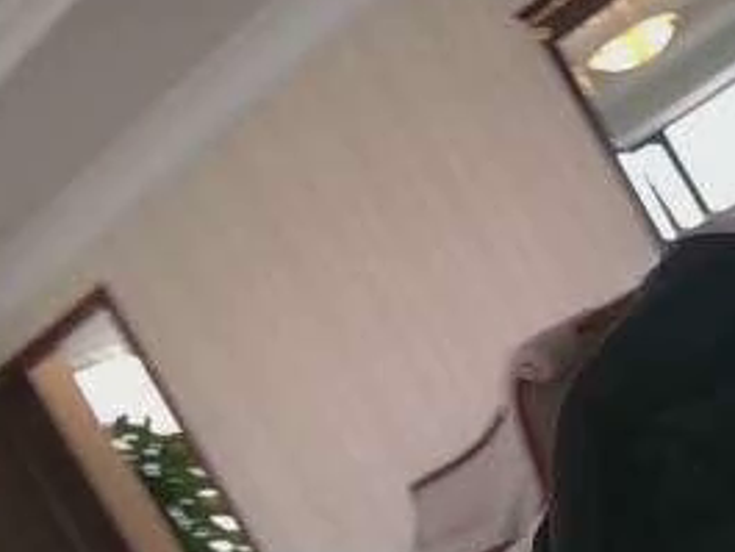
whats closer to the camera the spot at x=403, y=153 or the spot at x=137, y=423
Answer in a sentence.
Of the spot at x=403, y=153 and the spot at x=137, y=423, the lower depth value goes to the spot at x=403, y=153.
Less than 8 metres from the camera: is that where the spot at x=212, y=364 is?
yep
What's the z-distance of the spot at x=220, y=409 from the camera? (Unit: meters) Answer in a sentence.
The spot at x=220, y=409 lies at roughly 4.77 metres from the camera.
Could you estimate how far the spot at x=361, y=545 is from the camera? (Unit: meters) Answer in a sentence.
From where the picture was taken, the spot at x=361, y=545 is about 4.51 metres away.
Along the viewing direction, how far away is the spot at x=403, y=406? (Unit: meters) Answer in a sentence.
The distance from the camera to the spot at x=403, y=406 is 4.30 metres.
